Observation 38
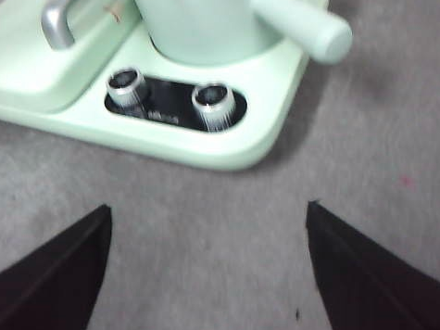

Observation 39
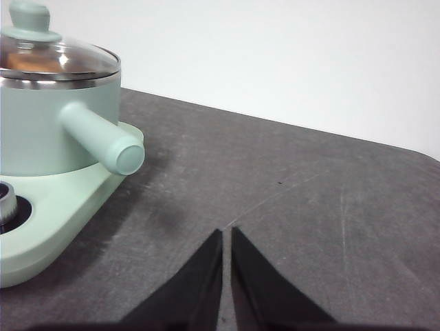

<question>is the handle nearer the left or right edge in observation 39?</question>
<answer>Left</answer>
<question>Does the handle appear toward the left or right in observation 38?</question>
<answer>Right</answer>
